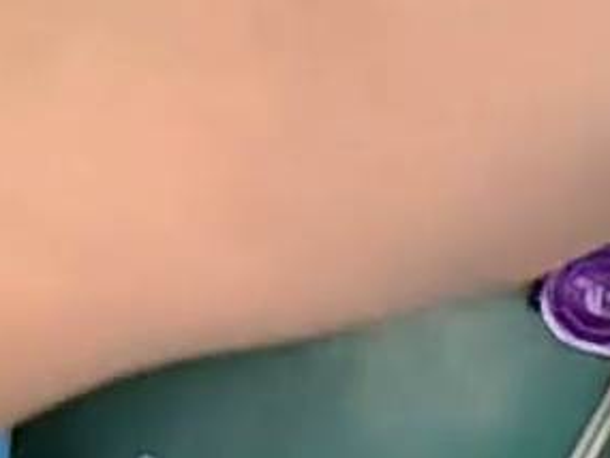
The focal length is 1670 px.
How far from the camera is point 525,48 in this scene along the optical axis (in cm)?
16.3

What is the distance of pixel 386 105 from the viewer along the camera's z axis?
0.162 meters

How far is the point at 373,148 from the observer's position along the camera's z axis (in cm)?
16.2

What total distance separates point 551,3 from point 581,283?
8.0cm

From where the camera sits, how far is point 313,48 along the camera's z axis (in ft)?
0.526

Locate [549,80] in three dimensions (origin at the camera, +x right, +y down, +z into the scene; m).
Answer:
(0.024, -0.015, 0.164)

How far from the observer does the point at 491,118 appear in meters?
0.164

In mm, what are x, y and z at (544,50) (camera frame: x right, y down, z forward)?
(24, -18, 163)

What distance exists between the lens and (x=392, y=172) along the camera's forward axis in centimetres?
16.3

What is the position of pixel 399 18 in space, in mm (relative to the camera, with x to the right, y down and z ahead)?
(9, -20, 161)

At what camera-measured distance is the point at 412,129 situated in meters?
0.163

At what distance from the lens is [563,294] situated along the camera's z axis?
237 millimetres

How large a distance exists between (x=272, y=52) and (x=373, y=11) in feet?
0.035

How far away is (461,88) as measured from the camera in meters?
0.163
